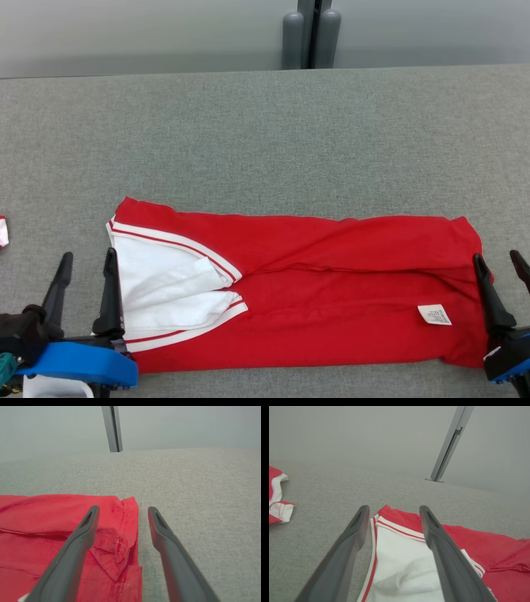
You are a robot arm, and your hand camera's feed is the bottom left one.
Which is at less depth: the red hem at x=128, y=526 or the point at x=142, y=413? The red hem at x=128, y=526, it seems.
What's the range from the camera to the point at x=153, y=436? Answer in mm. Estimated at 581 millimetres.
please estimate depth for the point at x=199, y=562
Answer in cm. That's 12.9 centimetres.
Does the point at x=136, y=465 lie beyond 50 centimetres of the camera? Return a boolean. False
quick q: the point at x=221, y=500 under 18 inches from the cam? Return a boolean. True
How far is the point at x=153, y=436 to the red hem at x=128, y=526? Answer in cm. About 55.3 centimetres, straight-line.
